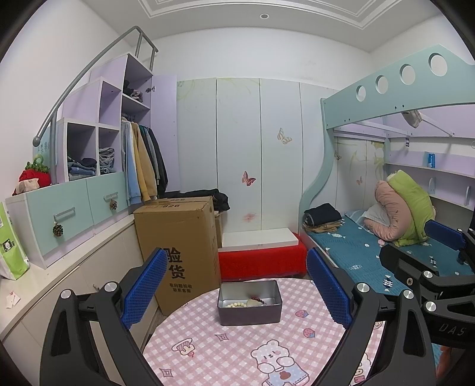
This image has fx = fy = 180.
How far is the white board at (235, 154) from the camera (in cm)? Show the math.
True size ~ 39.4 cm
Edges: (217, 155), (260, 154)
Apparent size = sqrt((260 - 217)**2 + (155 - 154)**2) = 43 px
Distance = focal length * true size / apparent size = 180 * 39.4 / 43 = 164.9 cm
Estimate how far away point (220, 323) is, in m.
0.37
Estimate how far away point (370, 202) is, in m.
1.76
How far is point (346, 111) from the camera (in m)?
1.16
